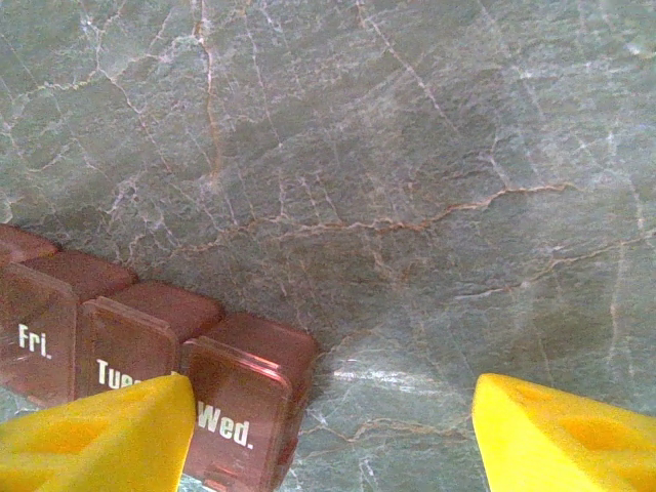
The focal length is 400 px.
What's the camera's distance to the spot at pixel column 211, row 422?
A: 93 mm B: 33 mm C: 56 mm
Answer: A
Camera distance of the spot at pixel column 354, row 234?
A: 143 mm B: 96 mm C: 44 mm D: 65 mm
Answer: B
What's the range from the camera to the spot at pixel column 56, row 314?
A: 24 mm B: 99 mm C: 49 mm
Answer: B
